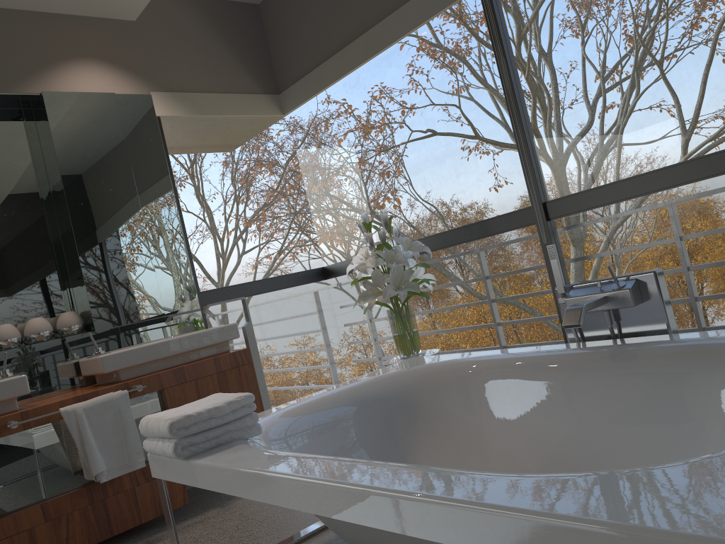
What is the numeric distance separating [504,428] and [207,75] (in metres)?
2.98

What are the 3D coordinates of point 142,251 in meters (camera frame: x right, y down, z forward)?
(-1.26, -0.08, 3.59)

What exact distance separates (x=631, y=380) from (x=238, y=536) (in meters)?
1.68

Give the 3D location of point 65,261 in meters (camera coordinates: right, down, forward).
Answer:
(-1.67, -0.03, 3.54)

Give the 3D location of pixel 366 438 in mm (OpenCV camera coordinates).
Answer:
(15, 683, 2478)

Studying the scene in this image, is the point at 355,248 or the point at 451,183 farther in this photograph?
the point at 355,248

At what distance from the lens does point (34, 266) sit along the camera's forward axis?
135 inches

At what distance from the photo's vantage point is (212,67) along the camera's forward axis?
4.12 m

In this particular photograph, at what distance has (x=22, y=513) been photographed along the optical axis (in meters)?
2.61

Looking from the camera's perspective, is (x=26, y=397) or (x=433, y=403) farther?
(x=26, y=397)

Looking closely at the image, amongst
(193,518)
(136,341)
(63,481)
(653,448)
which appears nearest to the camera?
(653,448)

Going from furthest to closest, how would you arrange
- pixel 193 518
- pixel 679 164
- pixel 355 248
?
pixel 355 248
pixel 193 518
pixel 679 164

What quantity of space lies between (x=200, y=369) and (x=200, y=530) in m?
0.78

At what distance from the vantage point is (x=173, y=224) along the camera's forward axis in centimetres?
375

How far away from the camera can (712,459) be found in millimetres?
988

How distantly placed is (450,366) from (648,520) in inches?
69.0

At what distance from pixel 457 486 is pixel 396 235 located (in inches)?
86.5

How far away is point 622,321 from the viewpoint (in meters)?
2.25

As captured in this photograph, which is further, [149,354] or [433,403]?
[149,354]

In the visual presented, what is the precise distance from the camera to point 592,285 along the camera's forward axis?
7.58 ft

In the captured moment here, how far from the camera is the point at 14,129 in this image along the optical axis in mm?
3490

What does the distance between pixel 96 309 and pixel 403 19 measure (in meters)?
2.29

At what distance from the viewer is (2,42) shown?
333cm
